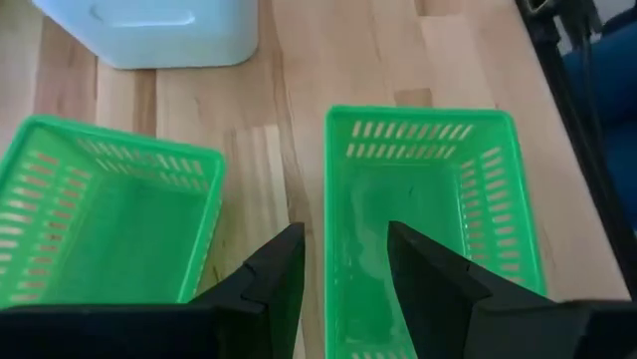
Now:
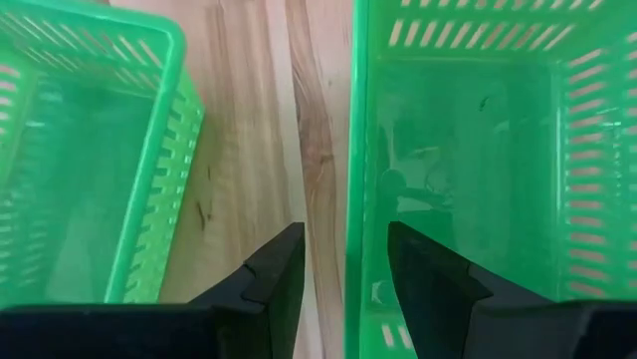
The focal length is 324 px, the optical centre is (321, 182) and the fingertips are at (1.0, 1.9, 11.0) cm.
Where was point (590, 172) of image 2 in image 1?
[478, 235]
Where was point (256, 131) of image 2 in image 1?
[258, 212]
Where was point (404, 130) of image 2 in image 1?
[360, 209]
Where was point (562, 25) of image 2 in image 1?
[449, 146]
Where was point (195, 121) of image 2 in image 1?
[218, 208]
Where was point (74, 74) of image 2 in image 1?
[128, 175]
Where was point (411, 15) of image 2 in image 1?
[358, 140]
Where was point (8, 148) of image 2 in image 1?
[75, 225]
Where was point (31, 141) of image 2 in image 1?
[93, 220]
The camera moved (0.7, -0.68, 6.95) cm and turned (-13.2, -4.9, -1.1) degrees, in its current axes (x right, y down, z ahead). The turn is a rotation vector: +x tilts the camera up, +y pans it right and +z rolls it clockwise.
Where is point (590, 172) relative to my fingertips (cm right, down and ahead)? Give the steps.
In image 1: (478, 235)
Lens distortion: small
Without the rotation = (478, 235) rotated by (13.2, 4.9, 1.1) degrees = (511, 164)
Disparity in x = 511 − 590 = -79 px
Pixels from centre = 511 − 321 = 190 px
Depth = (focal length × move right − pixels from centre × move ahead) ÷ disparity = (324 × 0.7 − 190 × 6.95) ÷ (-79) = (226.8 − 1320.5) ÷ (-79) = -1093.7 ÷ (-79) = 13.8 cm
Right of the camera ≈ 11.7 cm
Down from the camera ≈ -0.4 cm
From the fingertips = (right, down, depth) − fingertips = (11.7, -0.4, 13.8) − (1.0, 1.9, 11.0) = (10.7, -2.3, 2.8) cm
Would the fingertips close on that exact spot? no
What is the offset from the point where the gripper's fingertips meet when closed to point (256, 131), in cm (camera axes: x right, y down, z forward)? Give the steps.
In image 1: (258, 212)
Lens distortion: small
Without the rotation = (258, 212) rotated by (13.2, 4.9, 1.1) degrees = (286, 136)
Disparity in x = 286 − 256 = 30 px
Pixels from centre = 286 − 321 = -35 px
Depth = (focal length × move right − pixels from centre × move ahead) ÷ disparity = (324 × 0.7 − (-35) × 6.95) ÷ 30 = (226.8 − (-243.25)) ÷ 30 = 470.05 ÷ 30 = 15.7 cm
Right of the camera = (x − centre x) × depth ÷ focal length = (256 − 321) × 15.7 ÷ 324 = -3.1 cm
Down from the camera = (y − centre y) × depth ÷ focal length = (131 − 182) × 15.7 ÷ 324 = -2.5 cm
From the fingertips = (right, down, depth) − fingertips = (-3.1, -2.5, 15.7) − (1.0, 1.9, 11.0) = (-4.1, -4.4, 4.7) cm
Would the fingertips close on that exact spot? no
